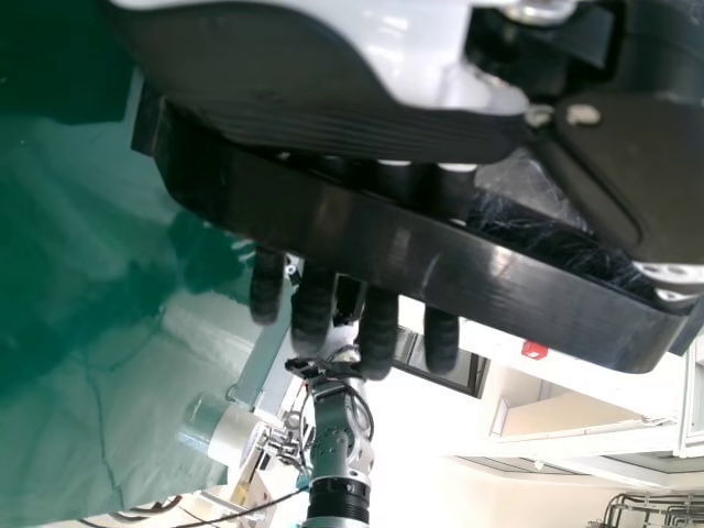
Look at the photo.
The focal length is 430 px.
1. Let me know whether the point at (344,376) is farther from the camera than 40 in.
no
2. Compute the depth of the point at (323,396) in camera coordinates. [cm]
I'd say 42.6 cm.
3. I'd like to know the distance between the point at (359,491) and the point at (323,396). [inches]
I get 4.3 in.
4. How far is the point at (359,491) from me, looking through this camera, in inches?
The depth is 13.5 in.
